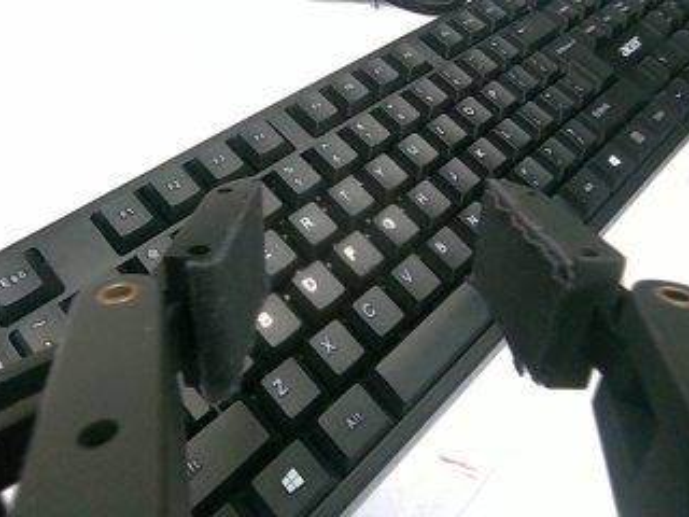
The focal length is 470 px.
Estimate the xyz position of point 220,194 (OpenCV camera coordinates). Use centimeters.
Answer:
(-2.7, -1.4, 10.1)

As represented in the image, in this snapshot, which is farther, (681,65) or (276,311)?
(681,65)

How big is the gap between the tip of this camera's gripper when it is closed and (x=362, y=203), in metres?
0.065

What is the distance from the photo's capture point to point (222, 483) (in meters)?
0.123

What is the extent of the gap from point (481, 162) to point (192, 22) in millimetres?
162

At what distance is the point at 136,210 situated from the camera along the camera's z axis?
0.155 meters

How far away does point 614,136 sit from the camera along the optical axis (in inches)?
8.51

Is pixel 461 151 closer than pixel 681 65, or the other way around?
pixel 461 151

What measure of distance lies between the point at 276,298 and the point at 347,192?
0.161 feet

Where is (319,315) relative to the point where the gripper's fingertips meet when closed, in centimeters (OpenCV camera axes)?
(-1.2, 2.3, 4.2)

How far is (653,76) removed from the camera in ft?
0.812

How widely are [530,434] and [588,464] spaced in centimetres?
2.2

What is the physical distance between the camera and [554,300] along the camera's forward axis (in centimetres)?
8.4

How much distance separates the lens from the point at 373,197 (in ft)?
0.589

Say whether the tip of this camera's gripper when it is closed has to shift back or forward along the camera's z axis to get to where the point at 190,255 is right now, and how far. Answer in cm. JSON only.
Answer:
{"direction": "back", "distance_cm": 2.7}

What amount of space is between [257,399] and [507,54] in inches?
7.71

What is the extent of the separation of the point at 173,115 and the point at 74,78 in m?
0.048

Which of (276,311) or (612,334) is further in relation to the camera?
(276,311)

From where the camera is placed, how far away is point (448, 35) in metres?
0.225

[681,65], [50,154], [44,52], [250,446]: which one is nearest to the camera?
[250,446]

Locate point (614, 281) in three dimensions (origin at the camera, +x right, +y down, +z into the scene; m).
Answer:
(0.047, 0.004, 0.081)

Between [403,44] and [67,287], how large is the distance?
0.174m

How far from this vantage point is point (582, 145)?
20.7 cm

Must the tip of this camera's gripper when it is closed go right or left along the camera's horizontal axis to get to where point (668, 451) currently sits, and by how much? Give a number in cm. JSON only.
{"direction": "right", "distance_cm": 3.7}

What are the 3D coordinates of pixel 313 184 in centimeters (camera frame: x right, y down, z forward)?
(-1.1, -2.7, 17.1)

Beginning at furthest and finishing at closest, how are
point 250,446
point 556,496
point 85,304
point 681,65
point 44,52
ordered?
point 681,65 > point 44,52 > point 556,496 > point 250,446 > point 85,304

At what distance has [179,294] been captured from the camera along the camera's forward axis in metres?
0.081
